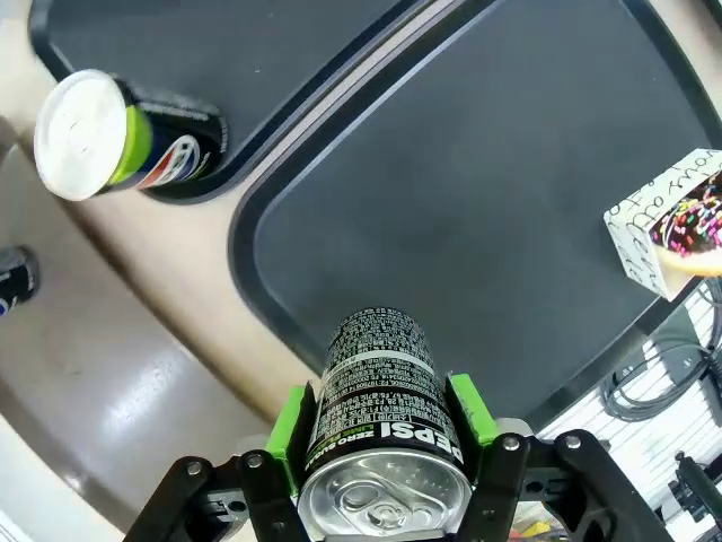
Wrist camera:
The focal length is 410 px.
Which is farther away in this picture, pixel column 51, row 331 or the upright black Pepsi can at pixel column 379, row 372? pixel column 51, row 331
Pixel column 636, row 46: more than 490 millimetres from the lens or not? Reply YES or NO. NO
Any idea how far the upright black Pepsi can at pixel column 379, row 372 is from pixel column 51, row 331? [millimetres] 324 millimetres
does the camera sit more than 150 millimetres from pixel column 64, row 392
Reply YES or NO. YES
